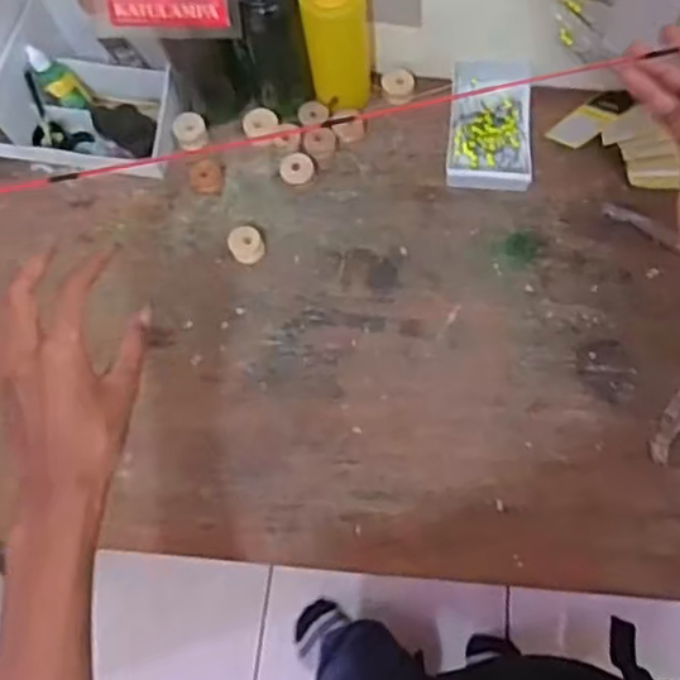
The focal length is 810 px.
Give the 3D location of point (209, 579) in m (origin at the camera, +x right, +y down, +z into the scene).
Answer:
(-0.204, 0.377, 1.409)

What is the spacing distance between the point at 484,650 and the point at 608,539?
2.472 feet

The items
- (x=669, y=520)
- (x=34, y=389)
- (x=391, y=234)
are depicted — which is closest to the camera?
(x=34, y=389)

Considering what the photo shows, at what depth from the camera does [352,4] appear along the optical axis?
0.691m

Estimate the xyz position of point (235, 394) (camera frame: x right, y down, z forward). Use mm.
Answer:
(-93, 46, 773)

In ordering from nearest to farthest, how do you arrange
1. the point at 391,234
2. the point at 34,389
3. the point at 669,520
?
the point at 34,389
the point at 669,520
the point at 391,234

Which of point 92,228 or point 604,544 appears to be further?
point 92,228

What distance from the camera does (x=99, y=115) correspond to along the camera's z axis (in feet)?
2.553

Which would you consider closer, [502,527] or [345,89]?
[502,527]

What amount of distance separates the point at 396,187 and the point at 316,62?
147 millimetres

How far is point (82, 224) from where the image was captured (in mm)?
825

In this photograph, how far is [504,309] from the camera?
76.7 centimetres

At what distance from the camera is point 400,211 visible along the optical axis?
79.7 centimetres

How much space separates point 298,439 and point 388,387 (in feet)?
0.303

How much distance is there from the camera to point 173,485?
0.752 m

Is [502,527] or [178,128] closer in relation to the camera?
[502,527]

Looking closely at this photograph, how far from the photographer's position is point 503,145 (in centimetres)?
80.8

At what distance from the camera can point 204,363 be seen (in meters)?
0.780

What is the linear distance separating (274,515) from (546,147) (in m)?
0.433

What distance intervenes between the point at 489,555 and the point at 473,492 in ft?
0.173

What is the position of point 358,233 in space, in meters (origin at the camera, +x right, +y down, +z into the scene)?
(0.020, -0.108, 0.798)

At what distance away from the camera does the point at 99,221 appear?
83.2 centimetres

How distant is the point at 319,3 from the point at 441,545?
477 mm
